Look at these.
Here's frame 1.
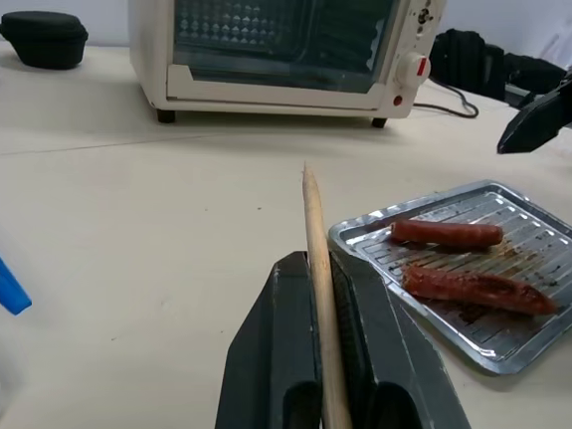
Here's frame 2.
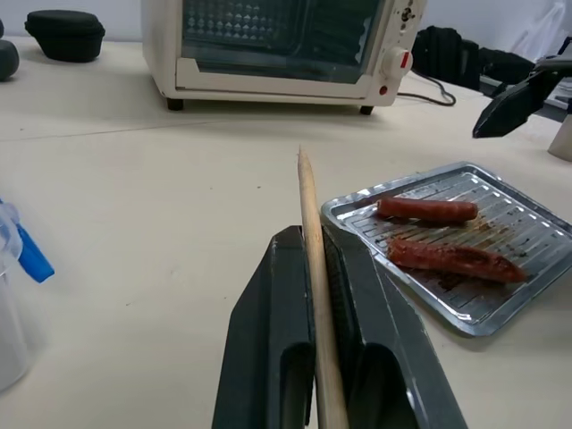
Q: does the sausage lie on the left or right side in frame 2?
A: right
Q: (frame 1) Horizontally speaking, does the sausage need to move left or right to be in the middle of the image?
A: left
